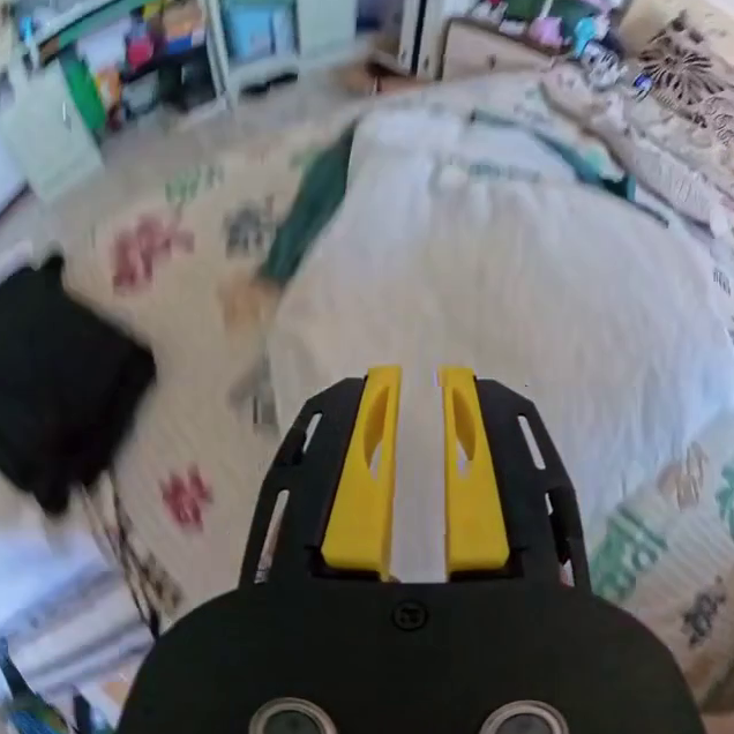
what depth is pixel <145, 399> at
a. 49.8 centimeters
b. 29.1 centimeters
-> b. 29.1 centimeters
Of the two, pixel <357, 522> and pixel <592, 382>, which one is farther back?
a. pixel <592, 382>
b. pixel <357, 522>
-> a. pixel <592, 382>
Estimate how far from the lens pixel <252, 364> is.
a. 140.2 centimeters
b. 303.1 centimeters
c. 30.0 centimeters
d. 64.8 centimeters
-> c. 30.0 centimeters
Which is further off, pixel <375, 89> or pixel <686, 465>?
a. pixel <375, 89>
b. pixel <686, 465>
-> a. pixel <375, 89>
How far from the camera would you say pixel <521, 315> is?
a. 18.7 centimeters
b. 53.4 centimeters
c. 31.6 centimeters
d. 90.3 centimeters
-> c. 31.6 centimeters
